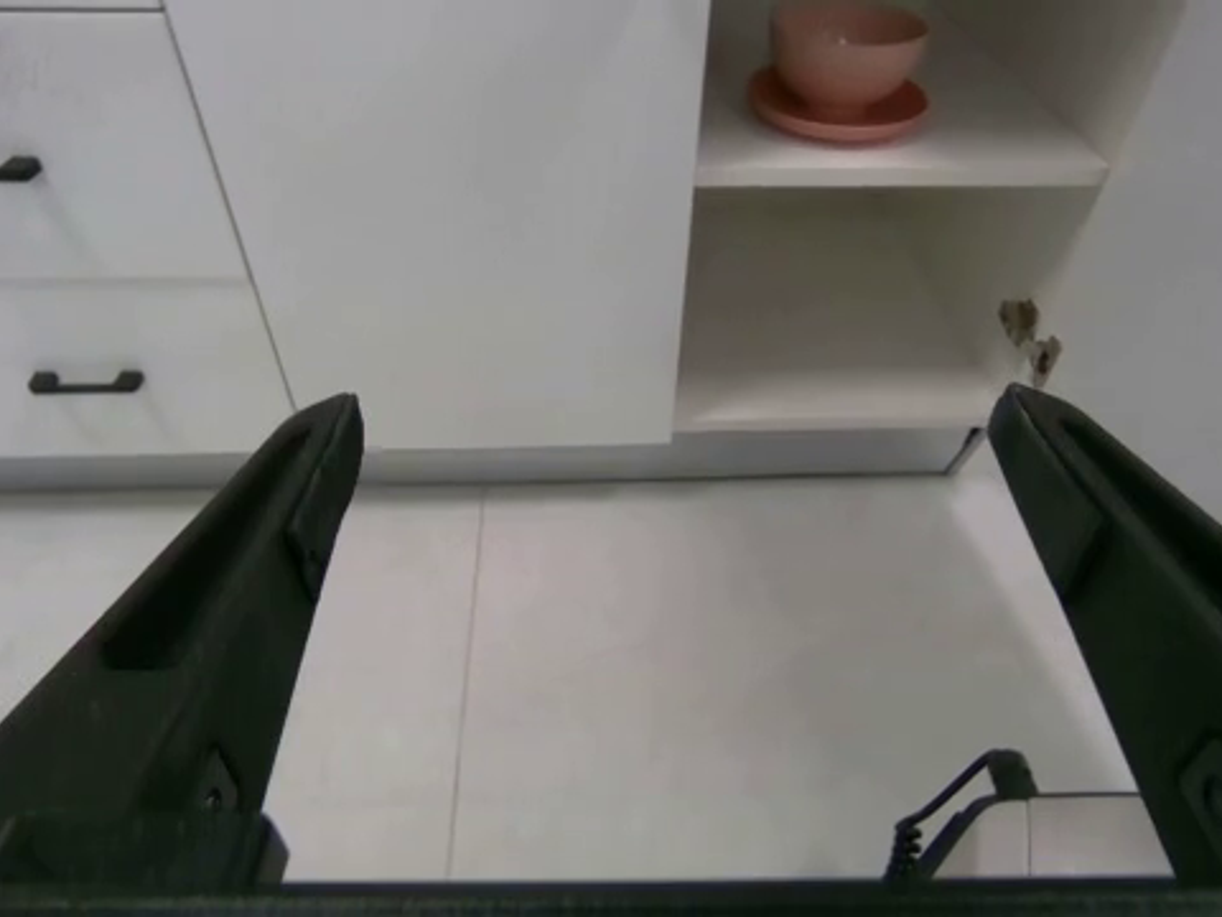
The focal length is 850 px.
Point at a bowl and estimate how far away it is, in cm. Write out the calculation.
Position in the image: (833, 49)
Edge pixels: (775, 58), (920, 58)
Size in the image = 920 − 775 = 145 px
Physical size ≈ 12.9 cm
Distance from the camera = focal length × physical size / size in the image = 850 × 12.9 / 145 = 75.6 cm
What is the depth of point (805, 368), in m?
0.984
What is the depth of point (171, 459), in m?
0.940
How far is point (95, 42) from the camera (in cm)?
60.8
